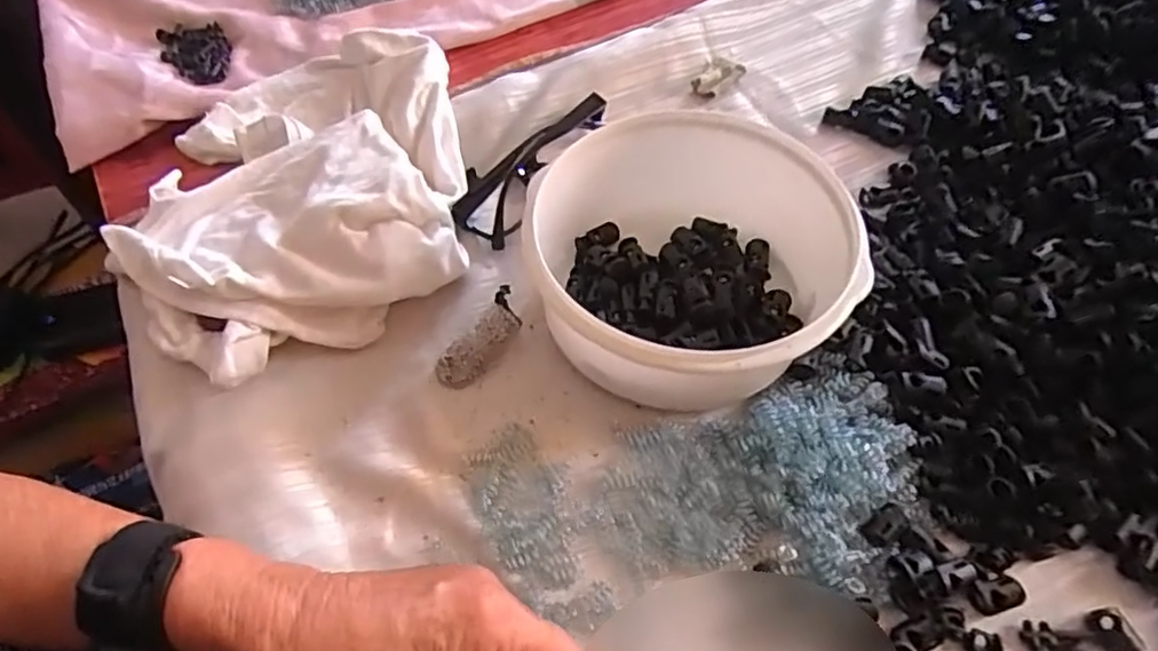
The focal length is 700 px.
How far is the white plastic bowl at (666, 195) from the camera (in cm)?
37.5
